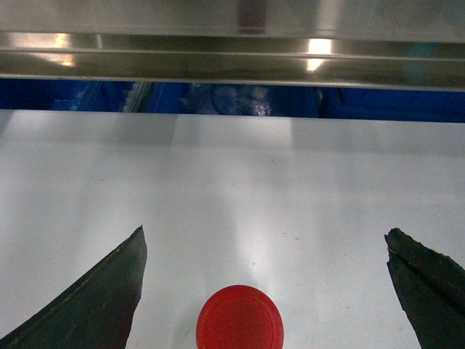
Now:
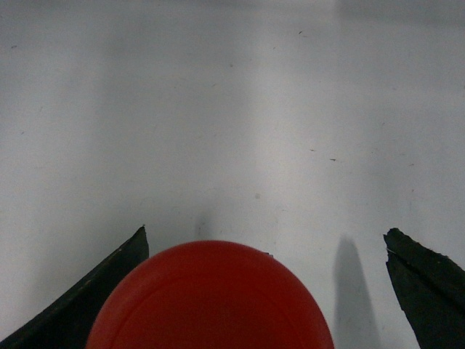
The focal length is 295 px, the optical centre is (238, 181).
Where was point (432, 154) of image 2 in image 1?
[355, 231]
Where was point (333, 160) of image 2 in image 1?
[297, 239]
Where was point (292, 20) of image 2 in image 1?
[265, 153]
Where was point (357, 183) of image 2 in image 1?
[311, 252]
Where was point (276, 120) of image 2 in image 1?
[261, 216]
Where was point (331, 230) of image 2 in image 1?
[298, 283]
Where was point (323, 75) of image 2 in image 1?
[287, 186]
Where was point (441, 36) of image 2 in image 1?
[354, 157]
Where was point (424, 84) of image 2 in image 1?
[348, 187]
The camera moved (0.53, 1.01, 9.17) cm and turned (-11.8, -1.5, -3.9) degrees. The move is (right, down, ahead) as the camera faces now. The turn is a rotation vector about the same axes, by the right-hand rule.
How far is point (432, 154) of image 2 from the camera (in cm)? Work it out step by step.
In image 1: (355, 231)
Lens distortion: small
Without the rotation = (355, 231) rotated by (11.8, 1.5, 3.9) degrees = (360, 178)
Disparity in x = 360 - 432 = -72 px
Pixels from centre = 360 - 238 = 122 px
Depth = (focal length * move right - pixels from centre * move ahead) / disparity = (295 * 0.53 - 122 * 9.17) / (-72) = (156.35 - 1118.74) / (-72) = -962.39 / (-72) = 13.4 cm
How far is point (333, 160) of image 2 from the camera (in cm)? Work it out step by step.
In image 1: (297, 239)
Lens distortion: small
Without the rotation = (297, 239) rotated by (11.8, 1.5, 3.9) degrees = (302, 182)
Disparity in x = 302 - 333 = -31 px
Pixels from centre = 302 - 238 = 64 px
Depth = (focal length * move right - pixels from centre * move ahead) / disparity = (295 * 0.53 - 64 * 9.17) / (-31) = (156.35 - 586.88) / (-31) = -430.53 / (-31) = 13.9 cm
